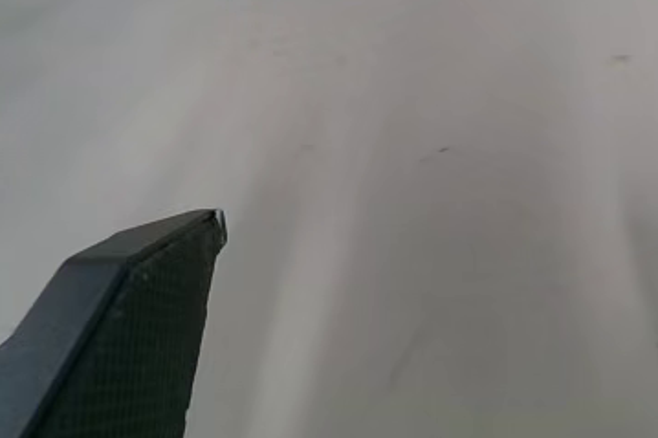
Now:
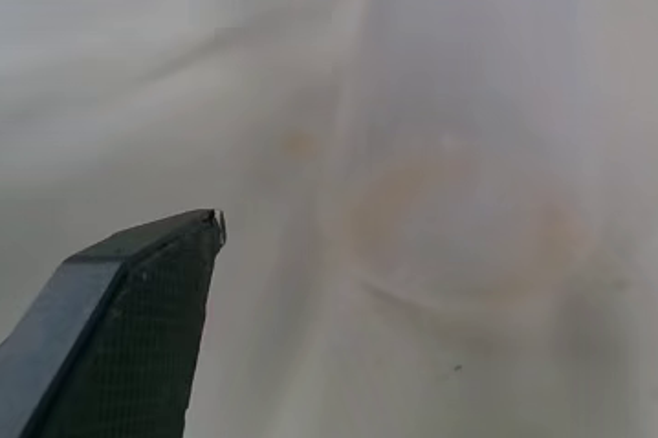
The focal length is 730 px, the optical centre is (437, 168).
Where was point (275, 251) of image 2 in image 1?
[230, 81]
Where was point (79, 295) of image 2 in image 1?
on the gripper
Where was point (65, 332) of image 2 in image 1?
on the gripper
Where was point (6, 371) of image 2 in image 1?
on the gripper
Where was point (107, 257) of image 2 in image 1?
on the gripper
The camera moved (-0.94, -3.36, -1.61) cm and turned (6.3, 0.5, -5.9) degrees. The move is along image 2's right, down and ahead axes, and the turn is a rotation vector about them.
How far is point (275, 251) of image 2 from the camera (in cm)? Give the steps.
Match in image 1: (230, 81)
Lens distortion: small
Without the rotation = (230, 81) rotated by (-6.3, -0.5, 5.9) degrees = (231, 140)
Parallax in y = 140 - 251 = -111 px
Pixels from centre = 140 - 168 = -28 px
Depth = (focal length × move down - pixels from centre × move ahead) / parallax = (730 × (-3.36) - (-28) × (-1.61)) / (-111) = (-2452.8 - 45.08) / (-111) = -2497.88 / (-111) = 22.5 cm
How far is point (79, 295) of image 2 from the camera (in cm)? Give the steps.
Match in image 1: it moves with the camera, so can't triangulate
Estimated depth ≈ 6.9 cm
